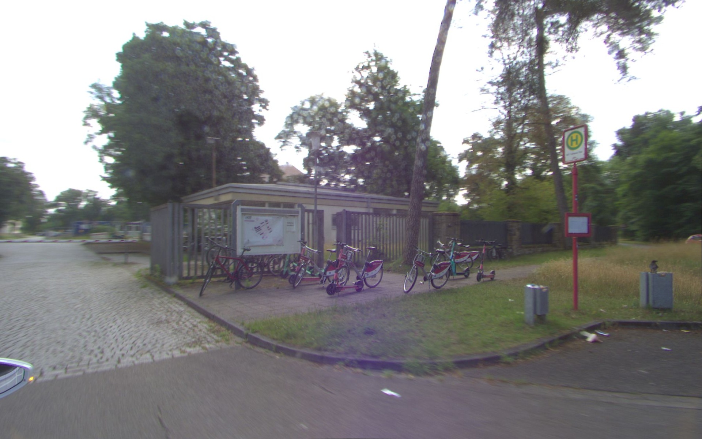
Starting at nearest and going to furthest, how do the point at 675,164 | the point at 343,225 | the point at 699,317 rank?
the point at 699,317, the point at 343,225, the point at 675,164

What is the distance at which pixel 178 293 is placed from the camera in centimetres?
861

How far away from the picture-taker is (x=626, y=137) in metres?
57.8

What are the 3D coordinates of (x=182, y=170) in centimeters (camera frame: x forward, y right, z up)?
(2834, -1332, 424)

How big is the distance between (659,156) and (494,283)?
48.2 m

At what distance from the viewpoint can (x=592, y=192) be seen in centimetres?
7615

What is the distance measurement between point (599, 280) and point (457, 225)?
784cm

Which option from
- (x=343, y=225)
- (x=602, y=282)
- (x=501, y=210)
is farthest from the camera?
(x=501, y=210)

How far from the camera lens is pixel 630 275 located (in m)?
9.24

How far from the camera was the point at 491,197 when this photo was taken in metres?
26.9

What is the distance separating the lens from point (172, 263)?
9974 mm

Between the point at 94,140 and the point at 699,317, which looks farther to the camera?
the point at 94,140

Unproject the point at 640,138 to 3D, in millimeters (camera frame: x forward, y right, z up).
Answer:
(53971, 43493, 12693)

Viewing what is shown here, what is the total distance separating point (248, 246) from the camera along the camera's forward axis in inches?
373

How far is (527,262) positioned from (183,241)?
51.2 ft

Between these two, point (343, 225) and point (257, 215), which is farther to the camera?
point (343, 225)

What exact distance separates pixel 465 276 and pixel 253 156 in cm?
2233

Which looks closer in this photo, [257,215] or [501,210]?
[257,215]

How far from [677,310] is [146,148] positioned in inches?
1314

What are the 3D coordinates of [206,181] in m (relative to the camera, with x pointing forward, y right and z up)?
(27.88, -11.27, 3.36)

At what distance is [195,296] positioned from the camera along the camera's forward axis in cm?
828

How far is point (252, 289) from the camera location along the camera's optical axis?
913cm

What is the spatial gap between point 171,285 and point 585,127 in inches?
398
